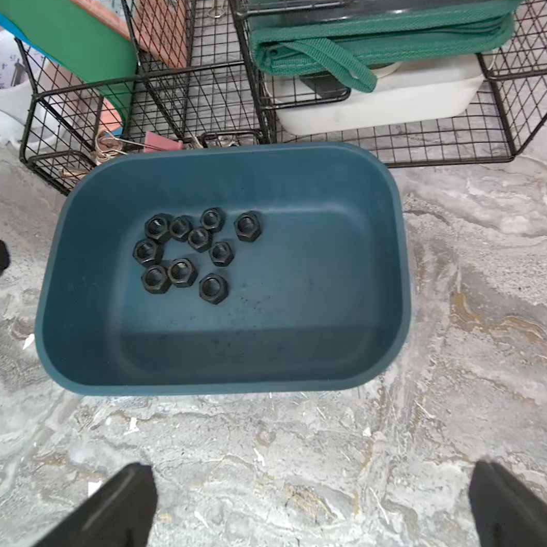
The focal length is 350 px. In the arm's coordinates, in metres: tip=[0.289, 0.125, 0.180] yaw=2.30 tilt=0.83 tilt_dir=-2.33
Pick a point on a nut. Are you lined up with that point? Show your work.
Nut: pixel (212, 285)
Going straight down, the gripper lands at: (339, 447)
Offset right in the image ≈ -0.105 m
Offset up in the image ≈ 0.117 m
Image right, in the arm's axes = (cos(yaw), sin(yaw)) = (cos(2.30), sin(2.30)) = (-0.666, 0.746)
Image up, in the arm's axes = (-sin(yaw), cos(yaw)) = (-0.746, -0.666)
Move = offset right * image right + offset up * image up = -0.105 * (-0.666, 0.746) + 0.117 * (-0.746, -0.666) = (-0.017, -0.156) m
Goal = tip + move = (0.289, 0.125) + (-0.017, -0.156) = (0.272, -0.031) m
Length of the move = sqrt((-0.017)^2 + (-0.156)^2) = 0.157 m
Lined up (within 0.02 m)? 0.157 >= 0.02, so no
